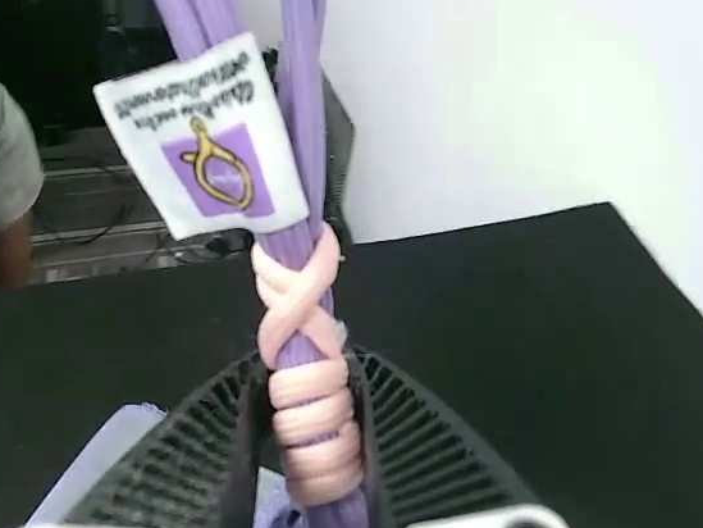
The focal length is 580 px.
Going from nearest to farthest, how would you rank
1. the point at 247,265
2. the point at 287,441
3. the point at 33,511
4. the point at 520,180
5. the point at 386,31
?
1. the point at 287,441
2. the point at 33,511
3. the point at 247,265
4. the point at 520,180
5. the point at 386,31

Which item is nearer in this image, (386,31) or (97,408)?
(97,408)

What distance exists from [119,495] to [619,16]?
1.640ft

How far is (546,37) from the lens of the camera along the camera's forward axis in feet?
1.748

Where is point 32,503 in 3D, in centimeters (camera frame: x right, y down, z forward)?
(-16.4, 12.3, 29.8)

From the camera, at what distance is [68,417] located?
0.327m

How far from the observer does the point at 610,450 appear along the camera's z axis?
13.74 inches

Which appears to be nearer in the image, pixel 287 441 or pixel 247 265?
pixel 287 441

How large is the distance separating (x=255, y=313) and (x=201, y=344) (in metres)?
0.040

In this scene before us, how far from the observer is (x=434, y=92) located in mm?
714

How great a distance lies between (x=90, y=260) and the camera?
1.304 m

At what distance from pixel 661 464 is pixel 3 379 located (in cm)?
38.8

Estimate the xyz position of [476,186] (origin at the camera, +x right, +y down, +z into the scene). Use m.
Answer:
(0.142, -0.088, 0.658)

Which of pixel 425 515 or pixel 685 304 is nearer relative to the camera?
pixel 425 515

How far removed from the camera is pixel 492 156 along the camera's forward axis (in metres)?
0.630

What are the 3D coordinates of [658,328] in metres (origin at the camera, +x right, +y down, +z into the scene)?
(0.213, 0.045, 0.409)

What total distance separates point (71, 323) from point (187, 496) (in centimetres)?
31.5

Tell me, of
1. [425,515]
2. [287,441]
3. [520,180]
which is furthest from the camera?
[520,180]

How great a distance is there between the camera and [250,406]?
0.347 feet

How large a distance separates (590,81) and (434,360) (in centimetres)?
29.1

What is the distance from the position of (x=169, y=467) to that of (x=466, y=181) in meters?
0.620

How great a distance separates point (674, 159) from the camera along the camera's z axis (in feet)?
1.442

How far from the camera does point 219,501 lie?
0.086m
